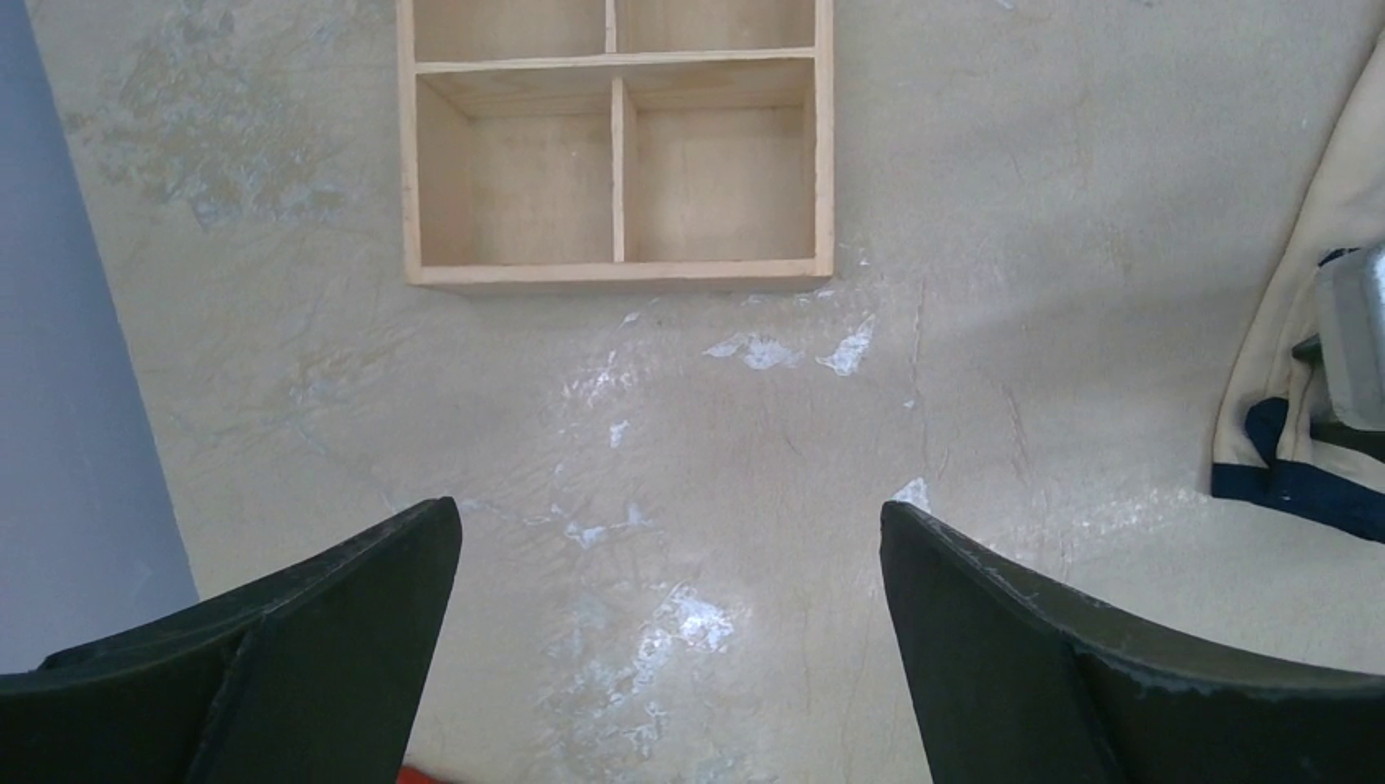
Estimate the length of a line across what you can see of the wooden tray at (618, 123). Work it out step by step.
Actual size ≈ 15.9 cm
Edge pixels: (402, 145), (832, 145)
Apparent size = 832 - 402 = 430 px
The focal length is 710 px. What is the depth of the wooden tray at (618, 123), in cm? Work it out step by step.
Distance from the camera = focal length × actual size / apparent size = 710 × 15.9 / 430 = 26.3 cm
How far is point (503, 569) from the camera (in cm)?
32.6
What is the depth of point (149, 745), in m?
0.065
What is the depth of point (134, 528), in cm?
33.1
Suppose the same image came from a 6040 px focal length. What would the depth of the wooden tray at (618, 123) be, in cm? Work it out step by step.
Distance from the camera = focal length × actual size / apparent size = 6040 × 15.9 / 430 = 223.3 cm
